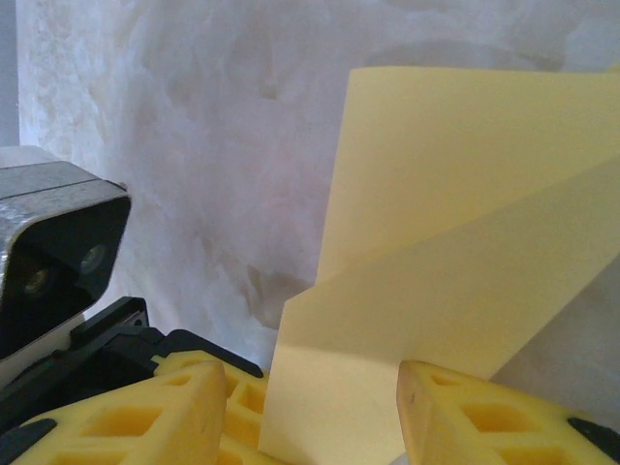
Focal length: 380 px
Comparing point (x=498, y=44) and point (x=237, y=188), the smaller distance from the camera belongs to point (x=498, y=44).
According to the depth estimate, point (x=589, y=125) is 7.0cm from the camera.
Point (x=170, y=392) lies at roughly 7.3cm from the camera.
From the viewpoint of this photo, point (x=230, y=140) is 15.7cm away.
